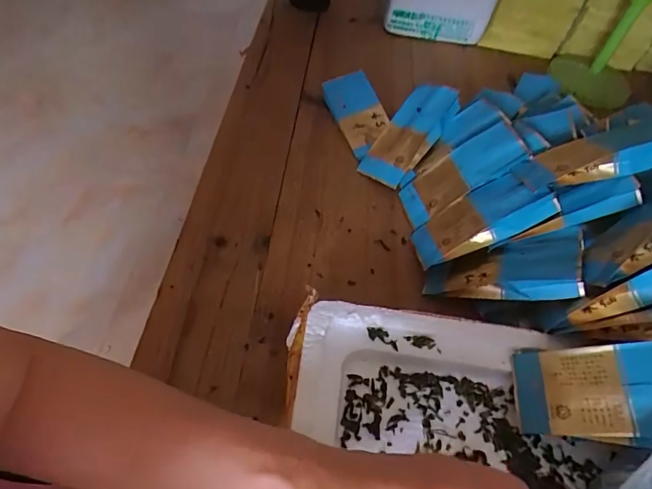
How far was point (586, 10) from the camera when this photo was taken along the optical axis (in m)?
0.712

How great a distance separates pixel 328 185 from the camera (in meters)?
0.485

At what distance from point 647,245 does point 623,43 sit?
1.698 feet

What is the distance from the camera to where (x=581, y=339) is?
333mm

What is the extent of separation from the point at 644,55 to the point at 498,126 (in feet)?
1.653

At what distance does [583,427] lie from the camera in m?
0.296

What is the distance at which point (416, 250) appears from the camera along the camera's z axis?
0.444m

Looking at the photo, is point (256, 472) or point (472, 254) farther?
point (472, 254)

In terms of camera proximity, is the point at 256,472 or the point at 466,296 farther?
the point at 466,296

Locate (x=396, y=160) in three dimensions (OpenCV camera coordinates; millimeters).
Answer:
(77, -92, 492)

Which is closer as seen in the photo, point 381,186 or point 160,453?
point 160,453

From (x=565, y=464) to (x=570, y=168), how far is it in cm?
23.0

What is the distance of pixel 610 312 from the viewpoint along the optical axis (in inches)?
13.34

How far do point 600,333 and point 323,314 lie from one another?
0.202m

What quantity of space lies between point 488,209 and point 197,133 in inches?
55.06

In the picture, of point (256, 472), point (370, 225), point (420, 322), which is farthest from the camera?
point (370, 225)

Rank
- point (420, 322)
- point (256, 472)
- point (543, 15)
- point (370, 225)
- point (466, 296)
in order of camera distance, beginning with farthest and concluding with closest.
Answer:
1. point (543, 15)
2. point (370, 225)
3. point (466, 296)
4. point (420, 322)
5. point (256, 472)

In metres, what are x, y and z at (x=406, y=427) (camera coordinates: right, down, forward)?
(0.057, 0.131, 0.321)

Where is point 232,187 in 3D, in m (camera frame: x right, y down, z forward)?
(-0.091, -0.055, 0.438)

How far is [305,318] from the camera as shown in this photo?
334 mm

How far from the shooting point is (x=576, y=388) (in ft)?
0.997

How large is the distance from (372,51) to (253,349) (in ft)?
2.186

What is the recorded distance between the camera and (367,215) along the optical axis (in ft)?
1.534
